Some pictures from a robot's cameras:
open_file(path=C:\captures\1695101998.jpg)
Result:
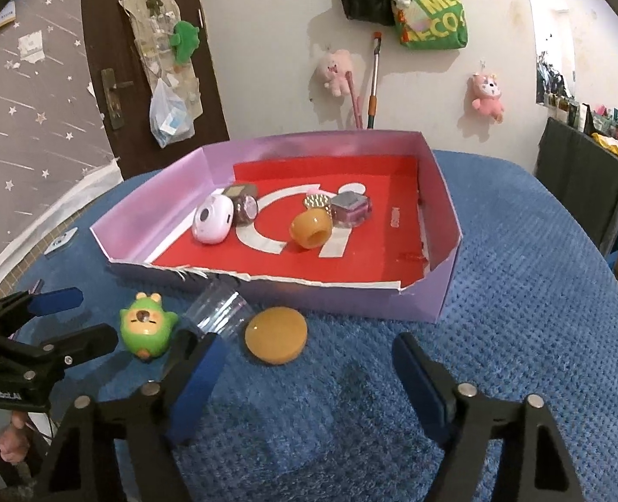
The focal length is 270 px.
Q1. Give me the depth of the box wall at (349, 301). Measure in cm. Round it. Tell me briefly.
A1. It's about 15cm away.

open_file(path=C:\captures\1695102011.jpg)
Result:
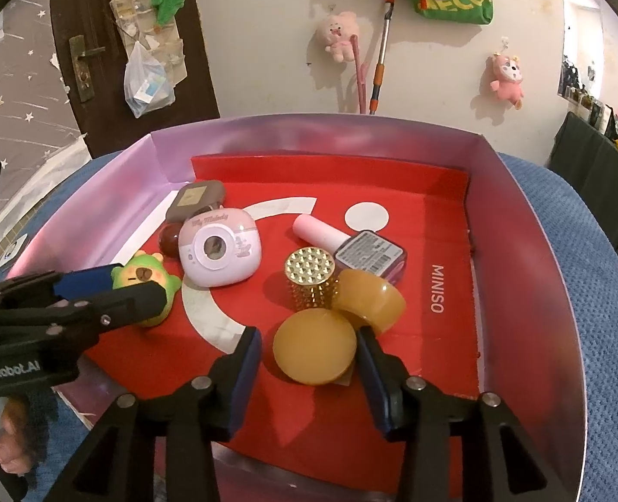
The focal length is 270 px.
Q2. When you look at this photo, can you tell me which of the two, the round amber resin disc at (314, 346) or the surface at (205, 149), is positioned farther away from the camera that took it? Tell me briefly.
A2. The farther one is the surface at (205, 149).

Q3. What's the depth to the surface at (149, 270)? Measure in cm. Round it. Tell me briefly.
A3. It's about 13cm away.

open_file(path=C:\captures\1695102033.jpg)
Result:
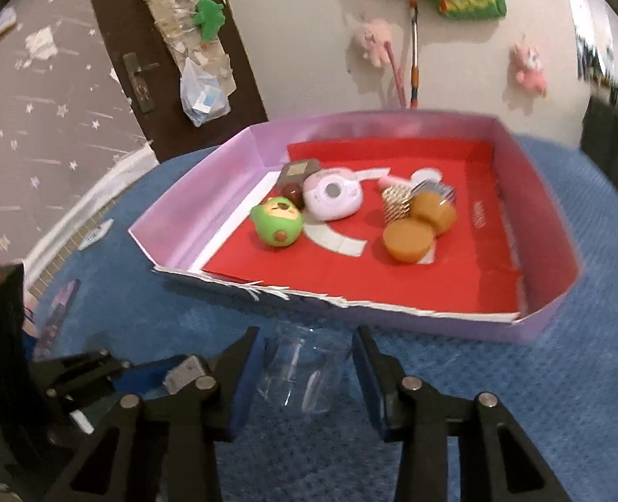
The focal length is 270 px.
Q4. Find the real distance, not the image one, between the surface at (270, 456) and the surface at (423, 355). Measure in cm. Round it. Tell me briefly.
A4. approx 10cm

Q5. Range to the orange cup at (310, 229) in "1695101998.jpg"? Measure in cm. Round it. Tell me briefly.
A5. Roughly 21cm from the viewpoint.

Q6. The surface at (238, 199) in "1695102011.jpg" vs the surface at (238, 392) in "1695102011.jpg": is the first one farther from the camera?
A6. Yes.

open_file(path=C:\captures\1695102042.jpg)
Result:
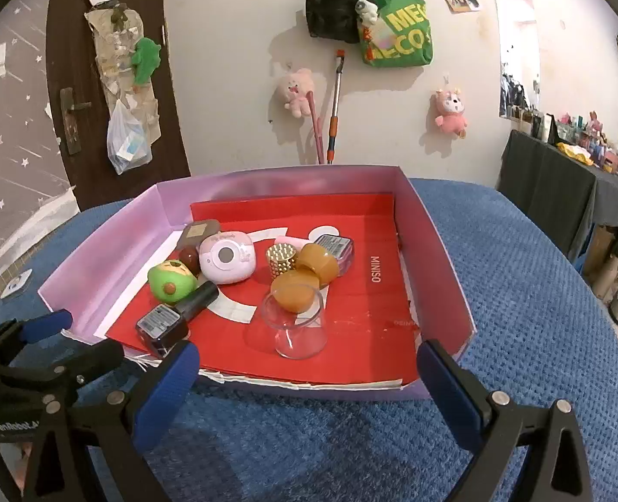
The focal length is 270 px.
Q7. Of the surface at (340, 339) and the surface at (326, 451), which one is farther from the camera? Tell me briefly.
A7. The surface at (340, 339) is the farther one.

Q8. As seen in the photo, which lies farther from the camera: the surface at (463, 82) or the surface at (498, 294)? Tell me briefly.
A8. The surface at (463, 82), I'd say.

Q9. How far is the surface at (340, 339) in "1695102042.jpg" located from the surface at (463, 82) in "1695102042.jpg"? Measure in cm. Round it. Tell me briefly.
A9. Estimated: 142cm.

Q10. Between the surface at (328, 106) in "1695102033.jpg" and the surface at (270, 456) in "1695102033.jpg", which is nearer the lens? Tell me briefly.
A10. The surface at (270, 456) in "1695102033.jpg", I think.

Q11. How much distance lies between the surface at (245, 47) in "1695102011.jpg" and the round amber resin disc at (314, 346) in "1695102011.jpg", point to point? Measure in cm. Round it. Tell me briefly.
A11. I'd say 138cm.

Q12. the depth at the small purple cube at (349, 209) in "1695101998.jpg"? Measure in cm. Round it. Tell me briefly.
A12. The camera is 24cm from the small purple cube at (349, 209) in "1695101998.jpg".

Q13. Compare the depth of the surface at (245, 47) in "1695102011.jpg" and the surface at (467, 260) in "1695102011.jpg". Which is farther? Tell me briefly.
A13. The surface at (245, 47) in "1695102011.jpg", I'd say.

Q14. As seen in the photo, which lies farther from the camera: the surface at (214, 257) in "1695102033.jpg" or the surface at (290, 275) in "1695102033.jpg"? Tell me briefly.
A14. Looks like the surface at (214, 257) in "1695102033.jpg".

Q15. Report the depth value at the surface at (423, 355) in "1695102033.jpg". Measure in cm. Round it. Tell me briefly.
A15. Roughly 13cm from the viewpoint.

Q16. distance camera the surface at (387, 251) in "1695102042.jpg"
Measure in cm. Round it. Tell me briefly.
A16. I'd say 25cm.

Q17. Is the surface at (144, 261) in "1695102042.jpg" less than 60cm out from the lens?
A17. Yes.

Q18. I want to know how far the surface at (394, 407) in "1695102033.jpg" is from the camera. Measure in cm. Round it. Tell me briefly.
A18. I'd say 7cm.

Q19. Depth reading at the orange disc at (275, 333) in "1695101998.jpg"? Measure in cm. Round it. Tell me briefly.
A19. Looks like 15cm.

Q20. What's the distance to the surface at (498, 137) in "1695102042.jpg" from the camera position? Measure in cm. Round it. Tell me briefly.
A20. It's roughly 108cm from the lens.

